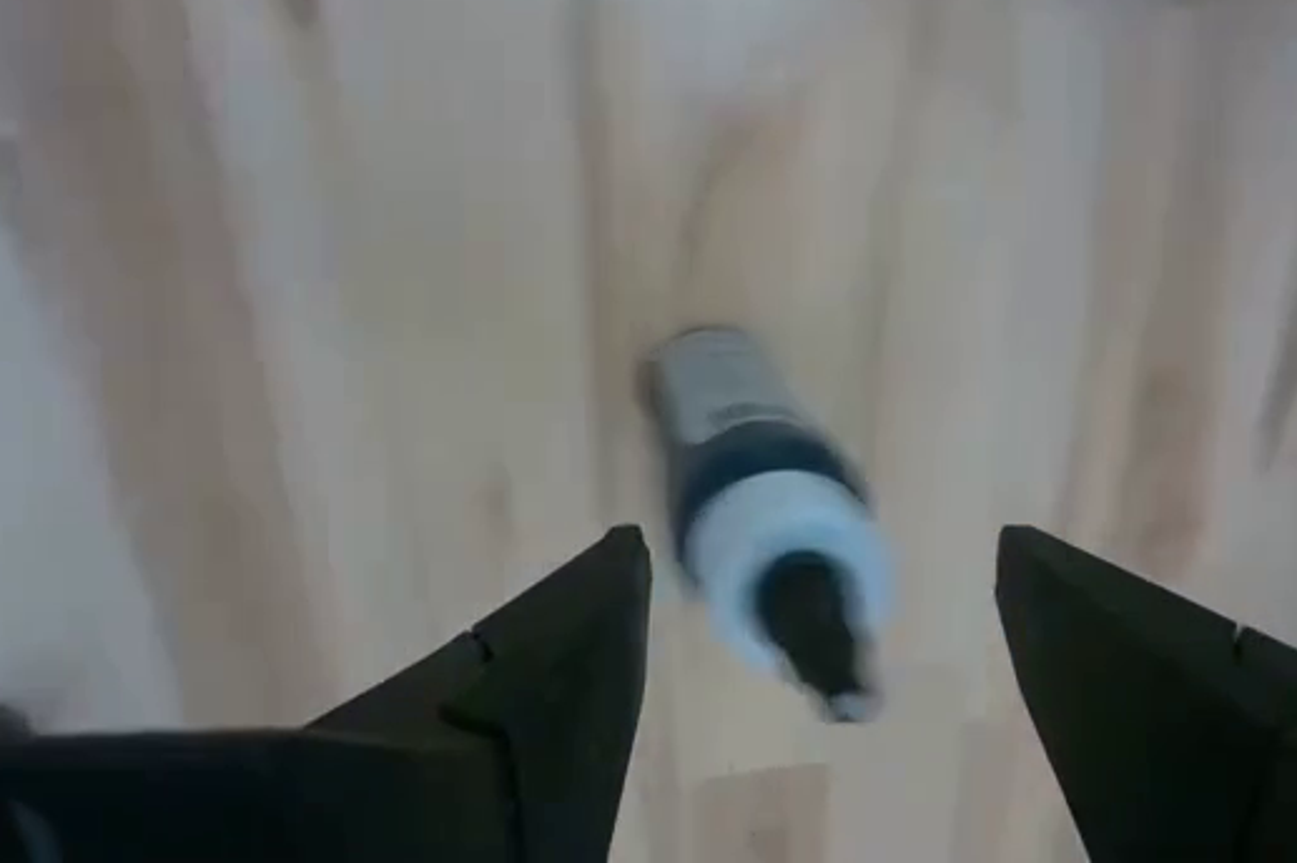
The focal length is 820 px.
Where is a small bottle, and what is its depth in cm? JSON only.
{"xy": [776, 535], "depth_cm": 11.2}
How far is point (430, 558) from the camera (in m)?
0.21
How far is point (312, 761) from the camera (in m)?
0.04
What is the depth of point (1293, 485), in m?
0.25
